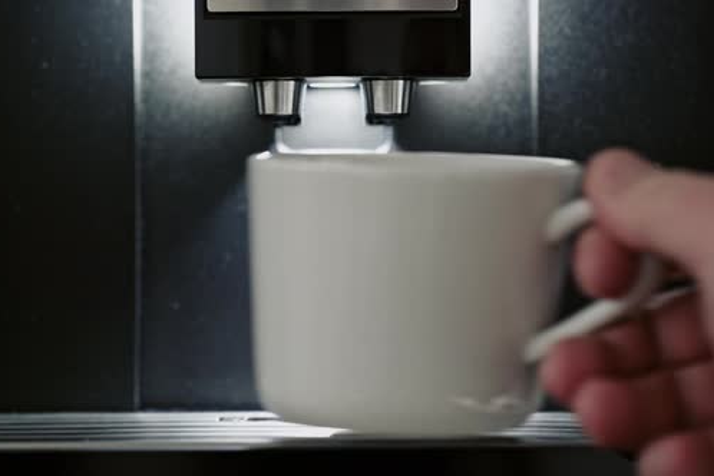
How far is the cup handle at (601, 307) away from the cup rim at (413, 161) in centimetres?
10.2
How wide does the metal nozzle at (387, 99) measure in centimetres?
1.4
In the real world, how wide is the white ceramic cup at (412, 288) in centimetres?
6.9
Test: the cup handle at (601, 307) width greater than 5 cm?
No.
